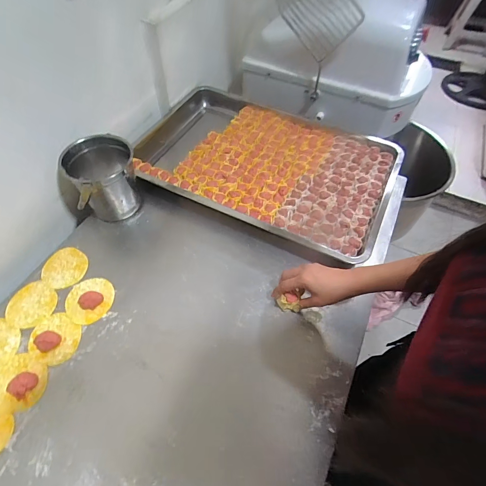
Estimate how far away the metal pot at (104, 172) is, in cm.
65.9
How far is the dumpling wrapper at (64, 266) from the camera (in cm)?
61.4
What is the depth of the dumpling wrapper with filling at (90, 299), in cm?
56.8
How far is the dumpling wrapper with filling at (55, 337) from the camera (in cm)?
52.8
